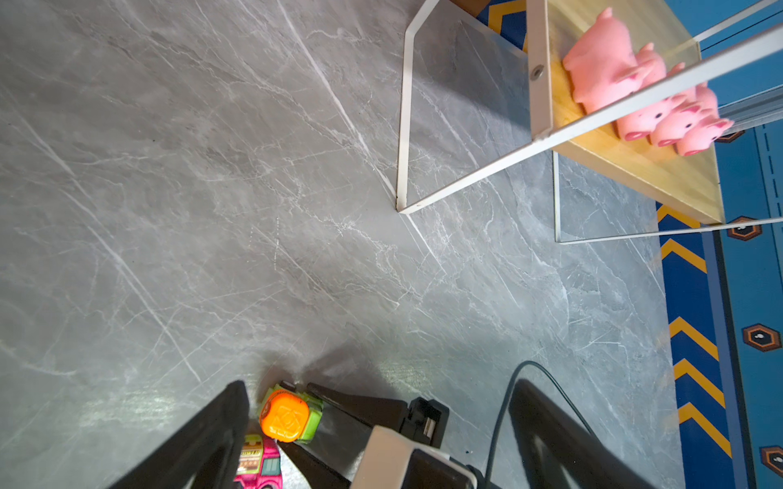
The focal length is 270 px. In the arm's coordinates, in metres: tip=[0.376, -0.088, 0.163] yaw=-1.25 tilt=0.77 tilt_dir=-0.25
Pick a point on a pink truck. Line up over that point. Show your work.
Pink truck: pixel (259, 459)
Where the gripper would land: (293, 334)
Gap right in the picture ≈ -0.022 m
Gap up in the picture ≈ -0.070 m
Picture right, in the arm's axes = (cos(yaw), sin(yaw)) = (cos(-1.25), sin(-1.25)) = (0.315, -0.949)
Picture up, in the arm's axes = (-sin(yaw), cos(yaw)) = (0.949, 0.315)
Move = gap right * picture right + gap up * picture up = -0.022 * (0.315, -0.949) + (-0.070) * (0.949, 0.315) = (-0.073, -0.001) m
Goal = tip + move = (0.376, -0.088) + (-0.073, -0.001) = (0.303, -0.089) m
Distance to move = sqrt((-0.073)^2 + (-0.001)^2) = 0.073 m
Already lined up (within 0.02 m)? 0.073 >= 0.02, so no
